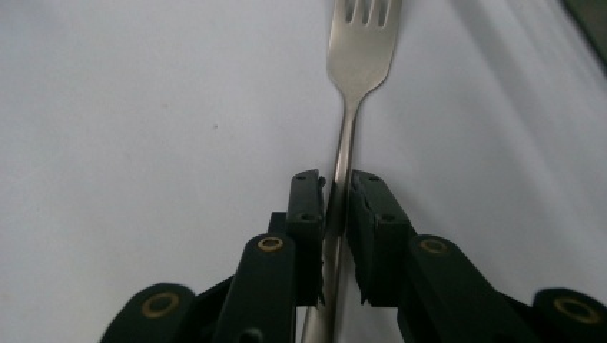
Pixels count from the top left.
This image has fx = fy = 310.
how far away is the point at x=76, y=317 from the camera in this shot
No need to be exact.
Approximately 5 inches
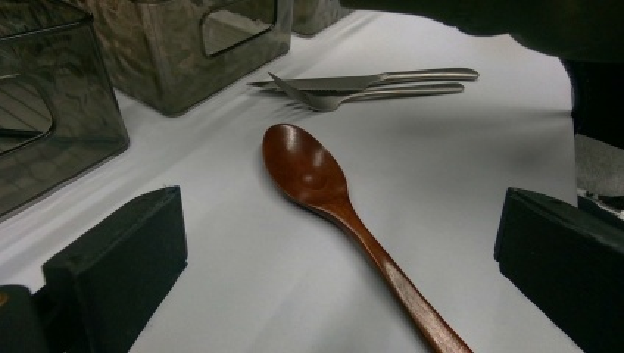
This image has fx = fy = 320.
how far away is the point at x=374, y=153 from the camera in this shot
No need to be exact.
Approximately 9 inches
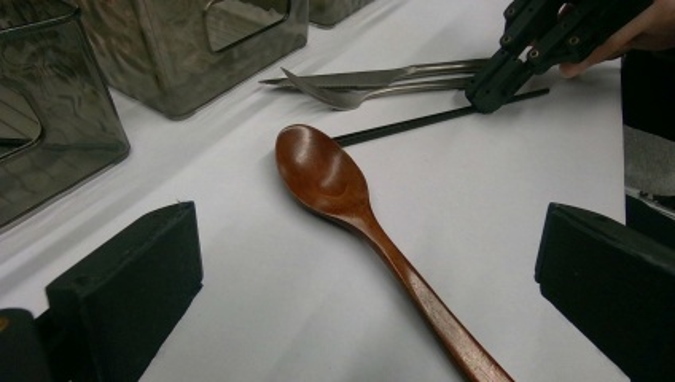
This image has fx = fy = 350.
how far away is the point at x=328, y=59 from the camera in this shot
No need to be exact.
Approximately 11 inches
